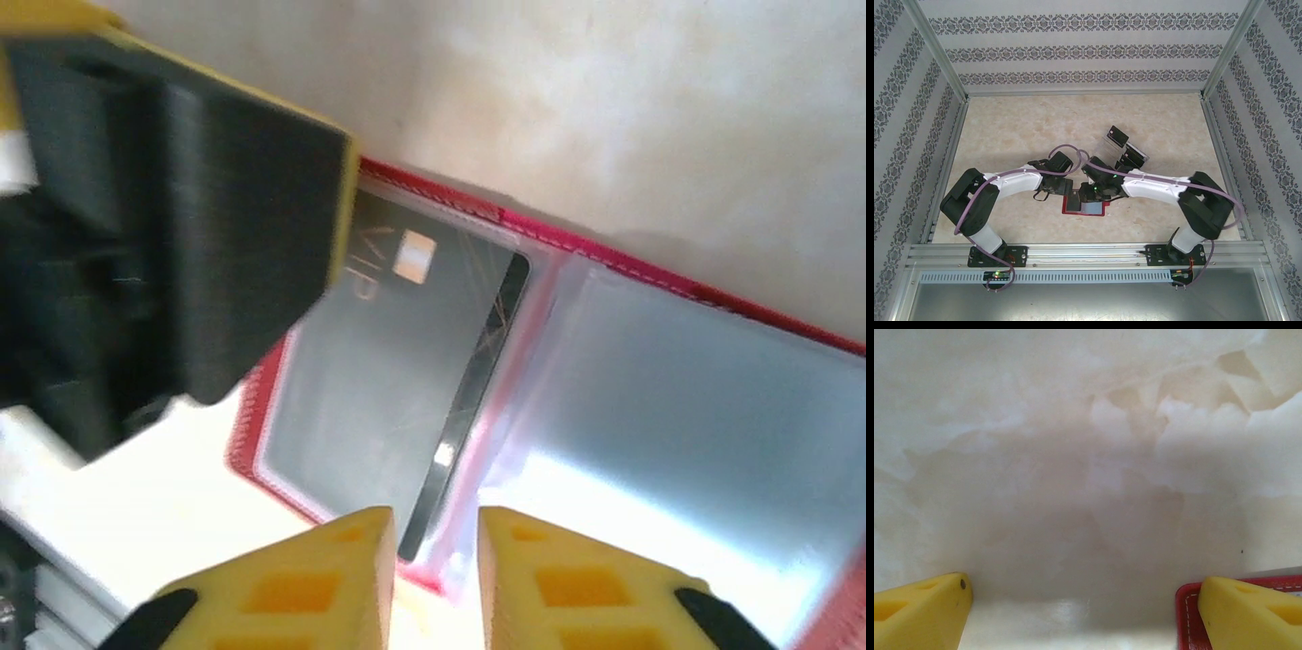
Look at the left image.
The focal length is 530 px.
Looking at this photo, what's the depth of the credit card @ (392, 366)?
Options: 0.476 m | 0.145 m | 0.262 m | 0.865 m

0.145 m

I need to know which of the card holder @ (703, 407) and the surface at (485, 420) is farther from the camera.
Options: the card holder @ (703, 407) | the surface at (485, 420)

the surface at (485, 420)

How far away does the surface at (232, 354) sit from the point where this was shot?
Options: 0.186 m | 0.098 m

0.098 m

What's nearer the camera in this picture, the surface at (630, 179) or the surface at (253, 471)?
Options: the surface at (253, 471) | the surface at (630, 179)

the surface at (630, 179)

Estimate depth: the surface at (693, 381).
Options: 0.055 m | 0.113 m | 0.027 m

0.113 m

